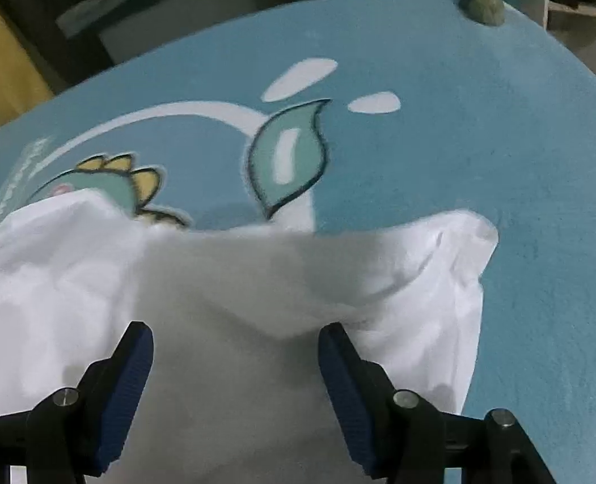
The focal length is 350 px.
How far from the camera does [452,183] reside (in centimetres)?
16.2

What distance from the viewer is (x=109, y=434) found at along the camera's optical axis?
64mm

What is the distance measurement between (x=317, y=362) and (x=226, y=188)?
0.370 ft

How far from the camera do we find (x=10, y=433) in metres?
0.052

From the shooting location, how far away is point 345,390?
8.8 centimetres

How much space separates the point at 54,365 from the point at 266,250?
4.47 inches

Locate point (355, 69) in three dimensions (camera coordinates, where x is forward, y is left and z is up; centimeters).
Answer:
(23.3, -4.7, 12.5)

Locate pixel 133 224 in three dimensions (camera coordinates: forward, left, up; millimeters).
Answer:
(183, 94, 10)

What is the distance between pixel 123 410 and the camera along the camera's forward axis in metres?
0.076

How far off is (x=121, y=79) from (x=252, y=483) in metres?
0.417

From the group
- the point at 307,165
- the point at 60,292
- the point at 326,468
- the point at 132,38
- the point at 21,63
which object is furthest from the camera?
the point at 132,38

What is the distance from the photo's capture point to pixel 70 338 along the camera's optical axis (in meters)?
0.132

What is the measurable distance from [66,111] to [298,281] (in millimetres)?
393

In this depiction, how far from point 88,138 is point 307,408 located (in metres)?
0.310

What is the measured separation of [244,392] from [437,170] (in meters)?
0.139

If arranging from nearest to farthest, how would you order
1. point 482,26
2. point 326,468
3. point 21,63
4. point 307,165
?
point 326,468, point 307,165, point 482,26, point 21,63

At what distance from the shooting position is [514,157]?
0.161 meters

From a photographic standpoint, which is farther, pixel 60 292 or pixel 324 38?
pixel 324 38

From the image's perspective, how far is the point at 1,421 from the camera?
54 mm

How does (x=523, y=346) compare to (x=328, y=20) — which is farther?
(x=328, y=20)

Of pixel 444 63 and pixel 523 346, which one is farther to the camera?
pixel 444 63

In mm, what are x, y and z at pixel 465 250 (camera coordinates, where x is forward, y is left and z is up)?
(138, -73, -4)

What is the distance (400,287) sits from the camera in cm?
13.3
